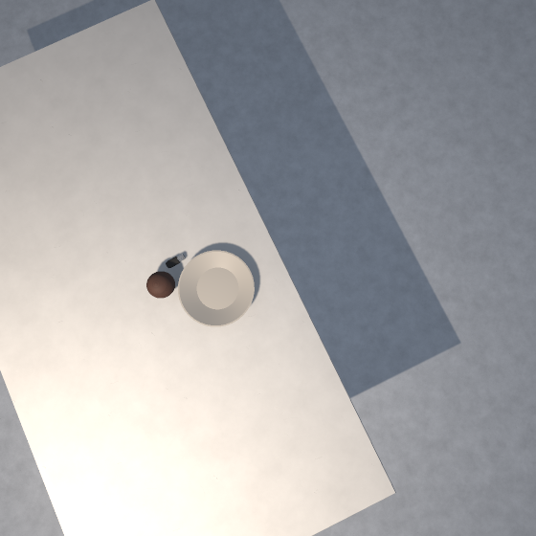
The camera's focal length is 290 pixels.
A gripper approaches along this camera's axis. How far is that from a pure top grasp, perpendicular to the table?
Roughly 5°.
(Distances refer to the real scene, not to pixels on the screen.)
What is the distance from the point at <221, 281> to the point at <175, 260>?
Roughly 11 centimeters.
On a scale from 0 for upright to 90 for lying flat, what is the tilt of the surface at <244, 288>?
Roughly 60°.
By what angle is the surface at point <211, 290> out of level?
Roughly 0°.
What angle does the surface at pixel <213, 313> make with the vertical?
Roughly 63°.
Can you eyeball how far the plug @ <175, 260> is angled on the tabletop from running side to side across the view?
Roughly 30°.
